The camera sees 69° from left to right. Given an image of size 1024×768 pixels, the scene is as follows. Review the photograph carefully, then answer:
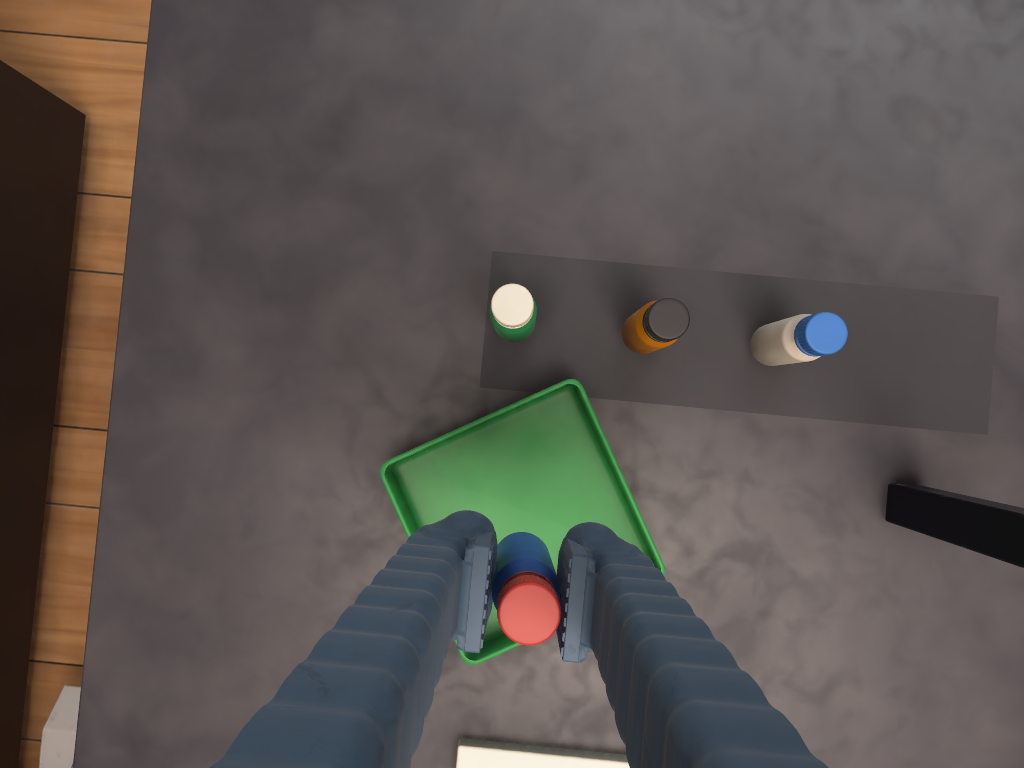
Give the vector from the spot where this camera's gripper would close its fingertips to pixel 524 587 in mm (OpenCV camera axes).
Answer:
(-1, -8, -39)

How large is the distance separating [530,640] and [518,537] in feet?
0.244

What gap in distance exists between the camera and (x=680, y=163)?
1.529ft

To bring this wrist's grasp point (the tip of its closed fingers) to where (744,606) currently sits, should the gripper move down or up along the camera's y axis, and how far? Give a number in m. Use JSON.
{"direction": "down", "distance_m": 0.060}

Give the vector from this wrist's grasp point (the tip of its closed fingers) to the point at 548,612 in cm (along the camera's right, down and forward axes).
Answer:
(0.7, 0.0, -3.9)

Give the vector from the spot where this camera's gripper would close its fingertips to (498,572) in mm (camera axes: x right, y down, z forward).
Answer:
(-10, -6, -11)

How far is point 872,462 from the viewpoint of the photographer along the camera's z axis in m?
0.461

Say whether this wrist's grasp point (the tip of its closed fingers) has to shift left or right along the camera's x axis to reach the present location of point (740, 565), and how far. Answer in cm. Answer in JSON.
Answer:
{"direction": "right", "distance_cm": 13.6}

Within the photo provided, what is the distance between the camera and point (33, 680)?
1229 millimetres

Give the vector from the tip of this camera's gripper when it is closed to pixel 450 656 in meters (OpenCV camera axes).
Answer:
(-0.044, 0.092, 0.170)

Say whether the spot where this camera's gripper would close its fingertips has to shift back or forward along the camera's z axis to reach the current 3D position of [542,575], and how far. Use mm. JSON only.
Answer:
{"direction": "back", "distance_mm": 24}

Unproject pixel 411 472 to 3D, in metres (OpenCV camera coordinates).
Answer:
(-0.062, 0.055, 0.462)

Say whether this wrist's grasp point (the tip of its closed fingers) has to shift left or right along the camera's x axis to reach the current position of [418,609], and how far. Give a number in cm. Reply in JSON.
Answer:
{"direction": "left", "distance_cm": 2.9}

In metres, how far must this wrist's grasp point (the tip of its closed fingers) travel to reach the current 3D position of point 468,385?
0.192

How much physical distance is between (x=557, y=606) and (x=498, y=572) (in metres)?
0.035

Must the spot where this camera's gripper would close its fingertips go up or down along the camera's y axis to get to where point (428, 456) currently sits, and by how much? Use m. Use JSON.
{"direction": "up", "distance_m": 0.033}

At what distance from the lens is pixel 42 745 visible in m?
1.096

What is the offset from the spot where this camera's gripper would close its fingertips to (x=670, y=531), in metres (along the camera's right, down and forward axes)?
(0.093, 0.014, 0.169)

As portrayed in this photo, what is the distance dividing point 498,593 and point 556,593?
0.069 ft

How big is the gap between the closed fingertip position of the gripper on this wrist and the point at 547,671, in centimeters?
19.7
